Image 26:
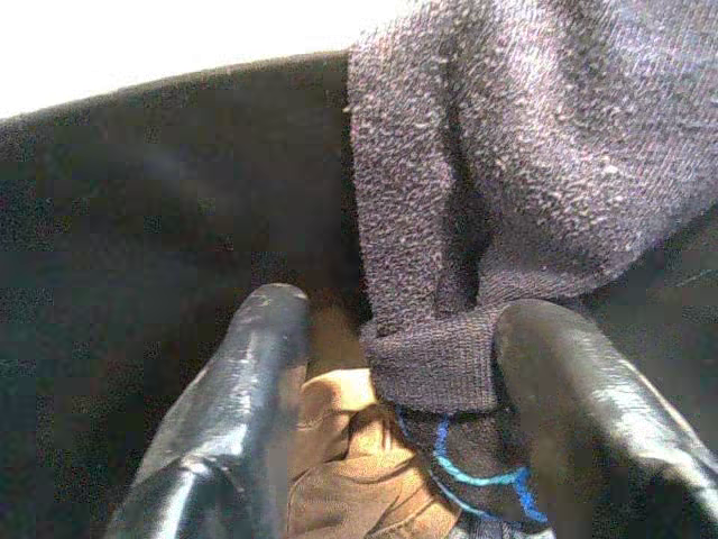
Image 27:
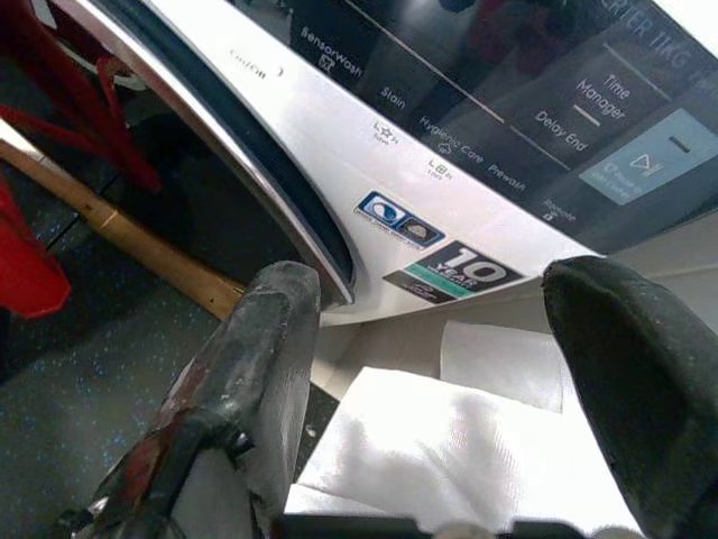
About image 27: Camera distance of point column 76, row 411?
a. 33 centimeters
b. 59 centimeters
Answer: b
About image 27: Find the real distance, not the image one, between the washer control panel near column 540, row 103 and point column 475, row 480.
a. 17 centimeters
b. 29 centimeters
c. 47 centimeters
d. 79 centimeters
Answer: a
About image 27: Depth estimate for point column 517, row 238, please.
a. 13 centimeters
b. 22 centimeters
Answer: b
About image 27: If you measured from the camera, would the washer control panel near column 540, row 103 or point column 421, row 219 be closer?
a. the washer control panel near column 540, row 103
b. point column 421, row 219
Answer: a
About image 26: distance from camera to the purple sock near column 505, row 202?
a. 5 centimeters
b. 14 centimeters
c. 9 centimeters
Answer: c
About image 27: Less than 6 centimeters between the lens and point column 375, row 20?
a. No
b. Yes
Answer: a
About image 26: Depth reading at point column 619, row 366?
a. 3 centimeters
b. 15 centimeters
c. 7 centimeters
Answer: c
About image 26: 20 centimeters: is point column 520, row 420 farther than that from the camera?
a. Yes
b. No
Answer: b
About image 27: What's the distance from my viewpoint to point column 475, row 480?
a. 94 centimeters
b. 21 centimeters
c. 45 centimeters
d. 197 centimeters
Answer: b
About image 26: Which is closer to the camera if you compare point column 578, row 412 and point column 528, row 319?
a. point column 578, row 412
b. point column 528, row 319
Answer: a
